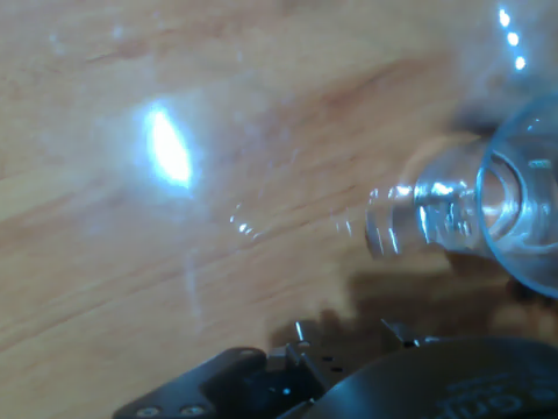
Measured from the camera, the surface at column 287, row 118 is 35.8 centimetres away.
The surface at column 327, row 130 appears at a camera distance of 35.9 centimetres.
From the lens, the surface at column 398, row 177 is about 36.3 centimetres away.
In camera coordinates, the surface at column 41, row 92 has a depth of 34.8 centimetres.
From the viewpoint of this photo, the surface at column 131, row 210 is 35.2 centimetres away.
The 3D distance between the surface at column 287, row 118 and the surface at column 41, row 92 comes to 16.6 centimetres.
Along the camera's viewing axis, the surface at column 134, row 37 is 35.1 centimetres out.
